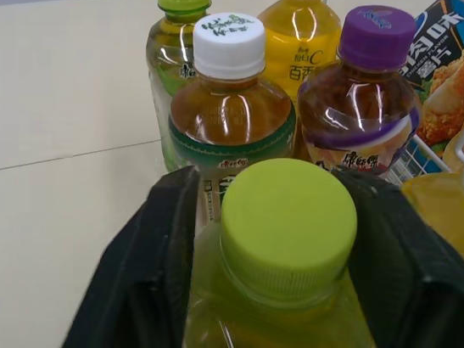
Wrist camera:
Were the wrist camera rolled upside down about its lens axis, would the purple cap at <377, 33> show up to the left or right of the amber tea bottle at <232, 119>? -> Left
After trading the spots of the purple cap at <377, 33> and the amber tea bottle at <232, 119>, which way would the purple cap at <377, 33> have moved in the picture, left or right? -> Left
